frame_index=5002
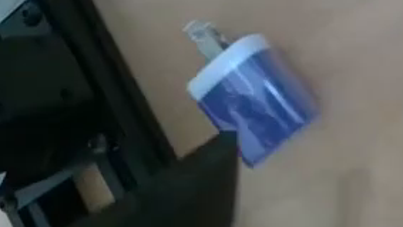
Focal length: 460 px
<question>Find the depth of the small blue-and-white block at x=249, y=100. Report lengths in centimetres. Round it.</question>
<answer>16 centimeters</answer>
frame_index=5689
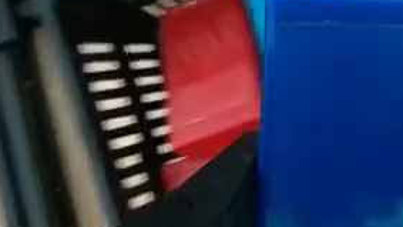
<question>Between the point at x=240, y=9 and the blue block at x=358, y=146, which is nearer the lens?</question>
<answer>the blue block at x=358, y=146</answer>
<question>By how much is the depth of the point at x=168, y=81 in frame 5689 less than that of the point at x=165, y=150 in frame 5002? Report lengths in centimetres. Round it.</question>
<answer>3 centimeters</answer>
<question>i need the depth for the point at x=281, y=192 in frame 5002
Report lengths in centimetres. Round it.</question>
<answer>18 centimeters</answer>
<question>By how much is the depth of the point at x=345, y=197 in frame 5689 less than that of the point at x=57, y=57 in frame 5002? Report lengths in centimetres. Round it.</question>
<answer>7 centimeters</answer>
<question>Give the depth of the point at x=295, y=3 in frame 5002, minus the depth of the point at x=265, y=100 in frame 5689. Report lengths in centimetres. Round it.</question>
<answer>8 centimeters</answer>
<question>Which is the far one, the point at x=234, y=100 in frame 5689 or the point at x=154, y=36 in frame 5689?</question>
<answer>the point at x=154, y=36 in frame 5689</answer>
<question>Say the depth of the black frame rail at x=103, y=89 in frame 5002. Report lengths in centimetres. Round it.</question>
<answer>16 centimeters</answer>
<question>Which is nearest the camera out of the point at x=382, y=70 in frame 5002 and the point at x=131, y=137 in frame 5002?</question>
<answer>the point at x=382, y=70 in frame 5002</answer>
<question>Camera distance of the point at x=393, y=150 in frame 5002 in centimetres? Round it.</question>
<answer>15 centimeters</answer>
